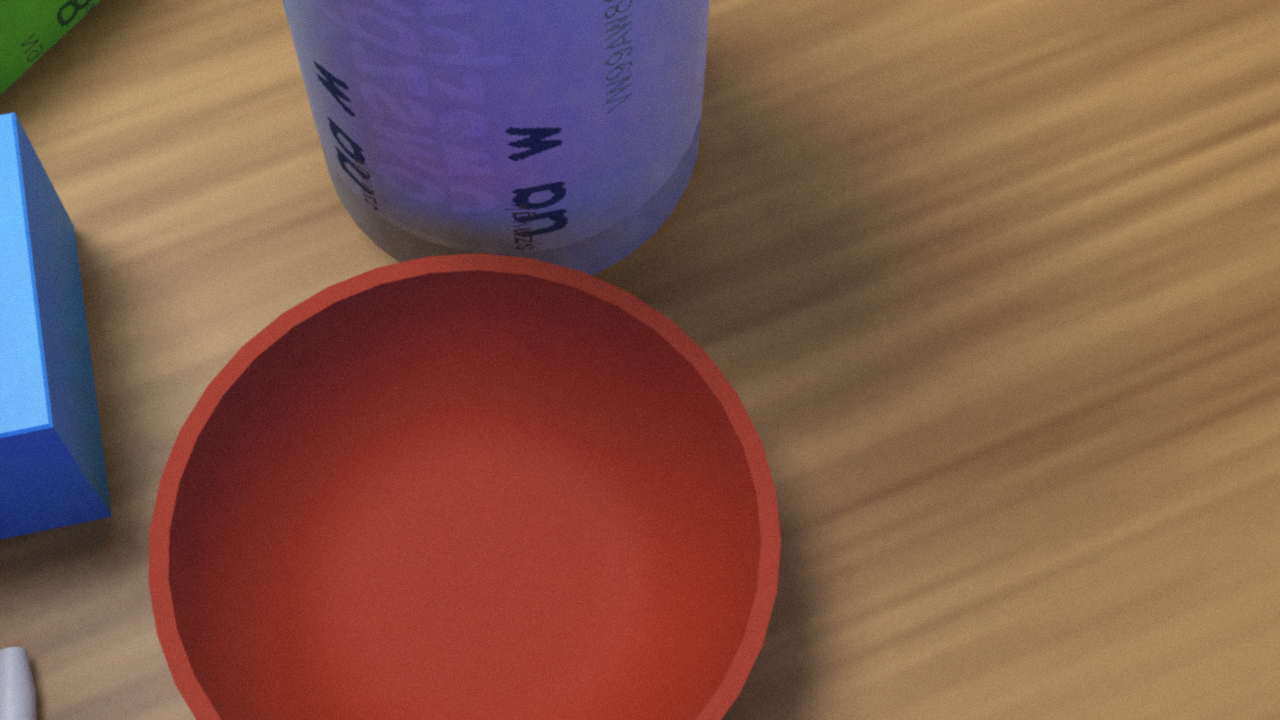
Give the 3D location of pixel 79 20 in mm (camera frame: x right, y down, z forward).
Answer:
(-103, -63, 387)

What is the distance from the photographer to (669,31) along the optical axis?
315 mm

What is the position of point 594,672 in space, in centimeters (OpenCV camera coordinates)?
(-0.7, 5.0, 33.4)

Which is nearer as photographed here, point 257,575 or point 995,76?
point 257,575

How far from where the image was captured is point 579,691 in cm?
33.3

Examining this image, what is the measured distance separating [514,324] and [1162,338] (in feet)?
0.370

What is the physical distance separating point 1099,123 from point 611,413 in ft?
0.355

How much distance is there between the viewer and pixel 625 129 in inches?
12.91

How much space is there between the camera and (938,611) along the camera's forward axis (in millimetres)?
343

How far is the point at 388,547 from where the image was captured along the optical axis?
1.124 ft

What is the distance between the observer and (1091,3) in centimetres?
39.1

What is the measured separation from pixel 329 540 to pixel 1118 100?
0.533ft

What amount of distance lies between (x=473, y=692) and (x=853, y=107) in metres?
0.128

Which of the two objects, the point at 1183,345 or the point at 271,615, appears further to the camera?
the point at 1183,345

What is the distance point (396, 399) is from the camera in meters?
0.347

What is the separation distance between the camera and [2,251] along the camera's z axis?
324 millimetres
